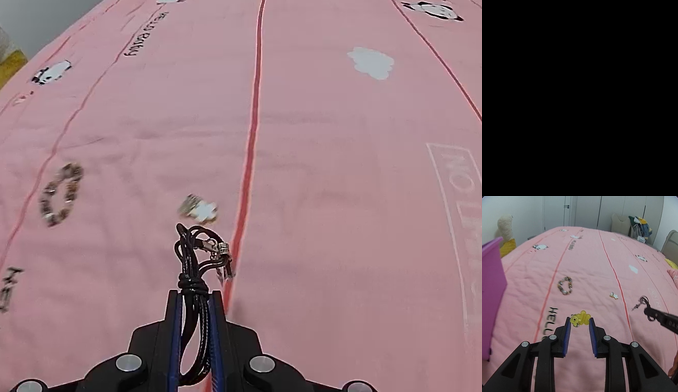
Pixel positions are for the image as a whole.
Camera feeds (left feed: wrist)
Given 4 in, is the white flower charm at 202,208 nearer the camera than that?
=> no
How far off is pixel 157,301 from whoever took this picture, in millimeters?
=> approx. 203 mm
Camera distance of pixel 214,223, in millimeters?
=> approx. 235 mm
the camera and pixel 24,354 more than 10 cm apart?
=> yes
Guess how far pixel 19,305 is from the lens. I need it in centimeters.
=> approx. 21.7 cm
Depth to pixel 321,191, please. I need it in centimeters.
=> approx. 23.5 cm
